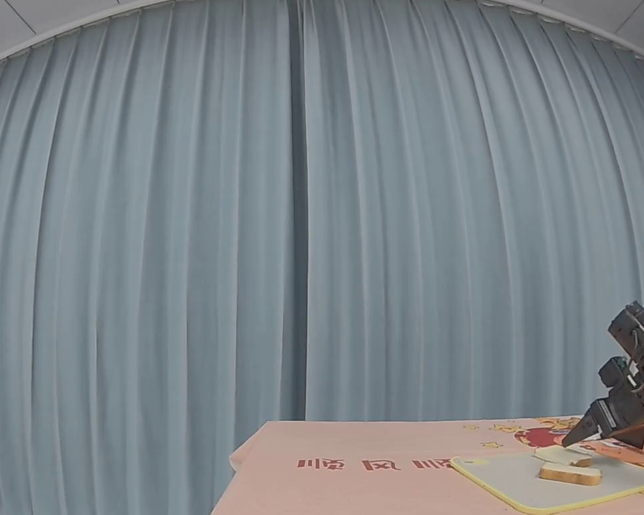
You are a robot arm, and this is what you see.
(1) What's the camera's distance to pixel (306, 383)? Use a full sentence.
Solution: The distance from the camera to pixel (306, 383) is 116.5 centimetres.
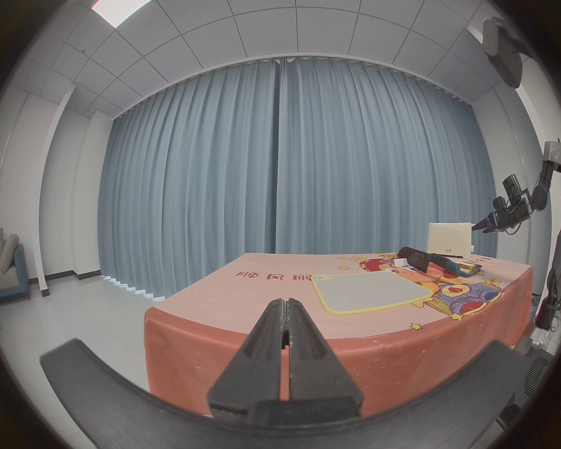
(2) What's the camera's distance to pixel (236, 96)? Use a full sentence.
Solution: The distance from the camera to pixel (236, 96) is 127.0 centimetres.
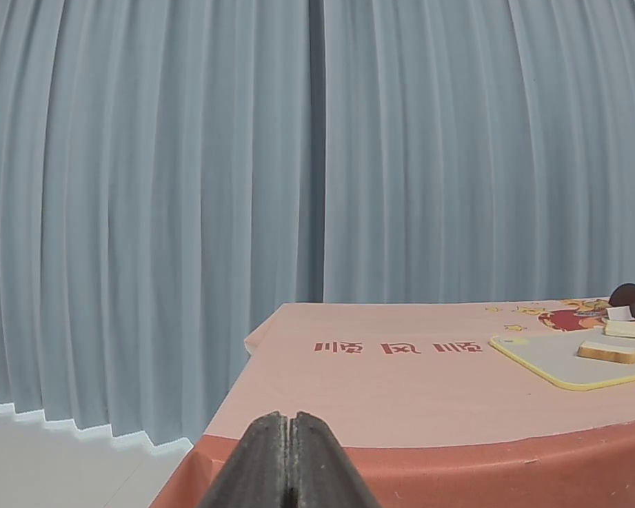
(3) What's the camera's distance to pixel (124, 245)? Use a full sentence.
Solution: The distance from the camera to pixel (124, 245) is 130.1 centimetres.
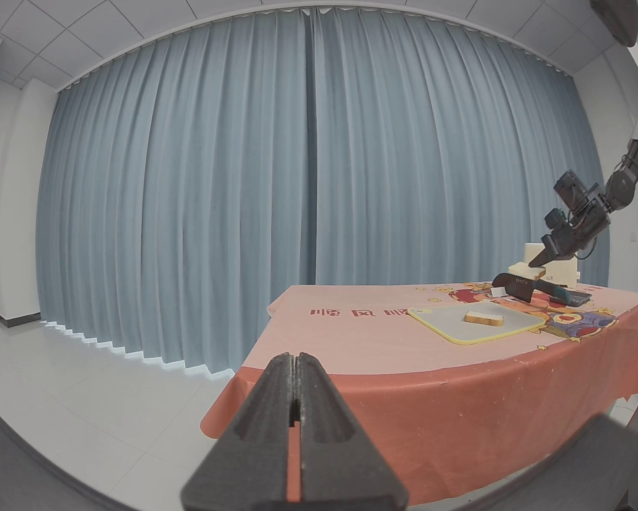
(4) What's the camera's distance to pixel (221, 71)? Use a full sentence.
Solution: The distance from the camera to pixel (221, 71) is 119.6 centimetres.
